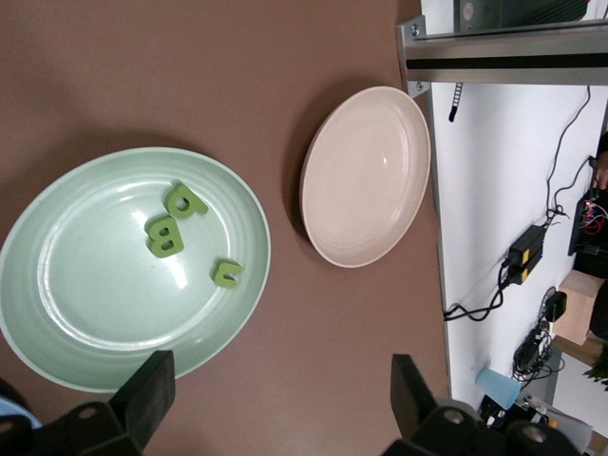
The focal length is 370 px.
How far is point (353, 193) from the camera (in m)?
0.421
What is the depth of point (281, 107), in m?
0.333
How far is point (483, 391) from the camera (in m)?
0.997
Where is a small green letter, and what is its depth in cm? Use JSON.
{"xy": [165, 242], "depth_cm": 29.6}
